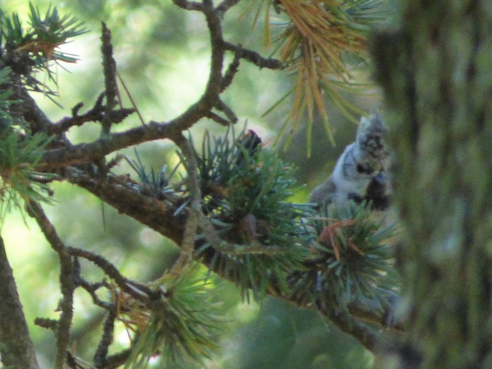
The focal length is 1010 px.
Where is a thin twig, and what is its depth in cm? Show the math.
Location: (191, 208)
Opposite edges: (178, 273), (189, 141)
Size in the image = √((189 − 178)² + (273 − 141)²) = 132 px
True size ≈ 5.4 cm
Depth = focal length × true size / size in the image = 1010 × 5.4 / 132 = 41.3 cm
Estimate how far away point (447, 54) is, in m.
0.28
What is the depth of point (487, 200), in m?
0.28
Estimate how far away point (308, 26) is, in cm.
51.0
